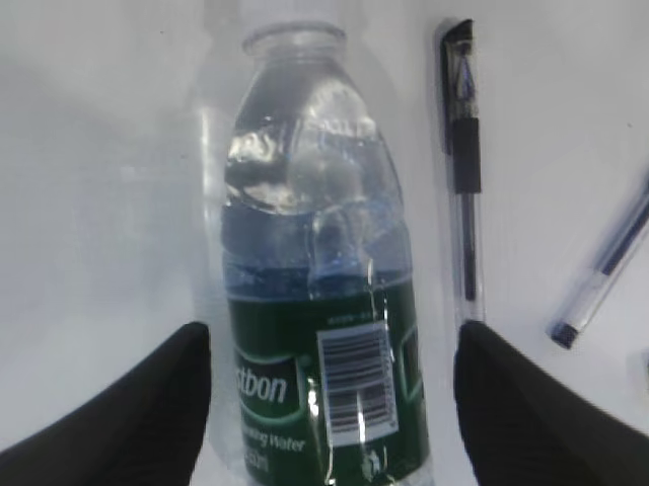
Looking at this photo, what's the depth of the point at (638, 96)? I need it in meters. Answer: 0.223 meters.
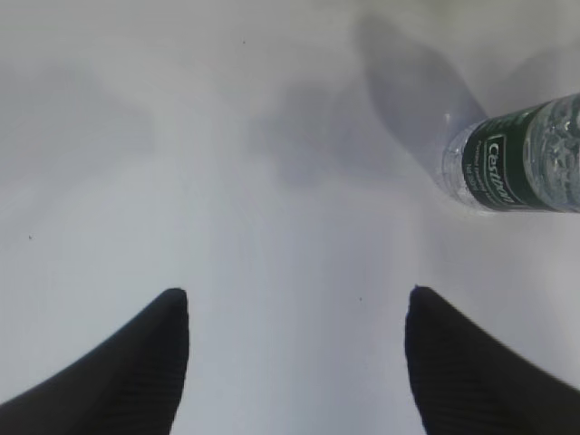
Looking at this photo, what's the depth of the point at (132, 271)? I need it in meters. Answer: 0.263 meters.
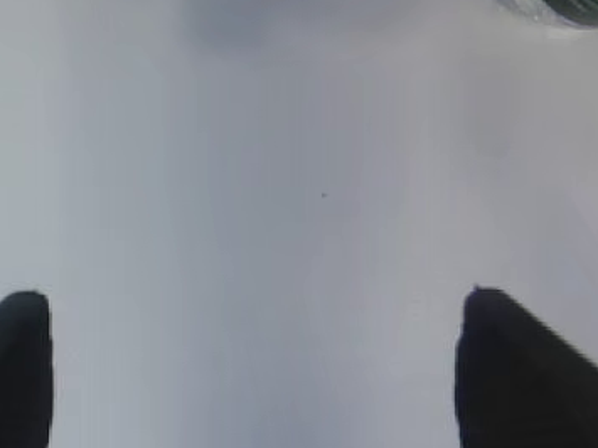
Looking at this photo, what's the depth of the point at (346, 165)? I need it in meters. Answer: 0.287 meters.
